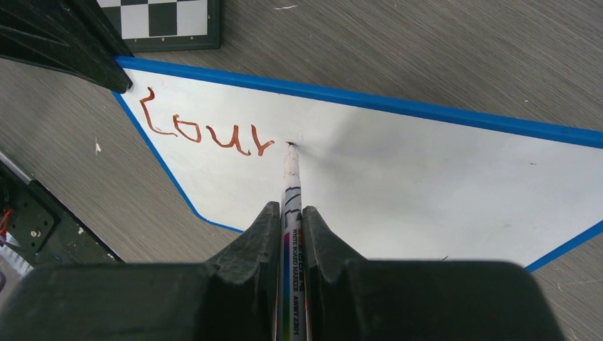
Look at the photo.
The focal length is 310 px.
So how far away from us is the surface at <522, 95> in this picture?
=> 11.3 inches
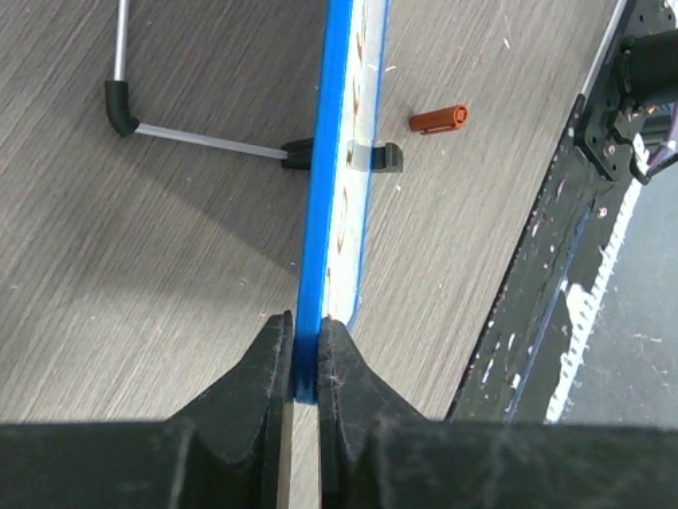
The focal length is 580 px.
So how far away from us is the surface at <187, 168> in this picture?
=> 11.6 inches
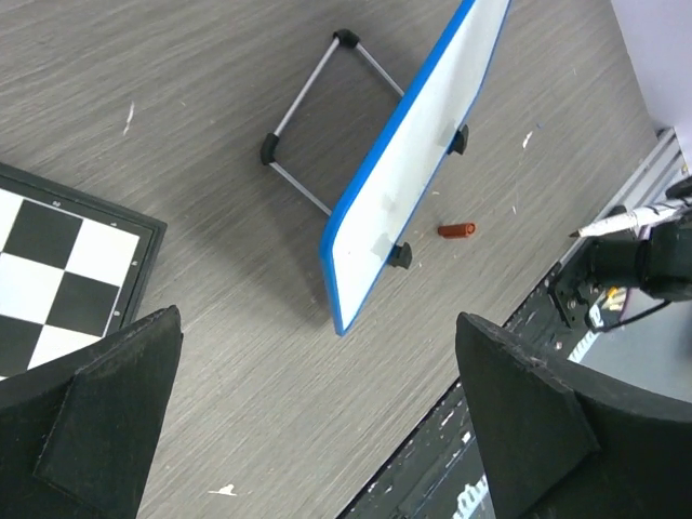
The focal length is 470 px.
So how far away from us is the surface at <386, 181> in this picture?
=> 10.1 inches
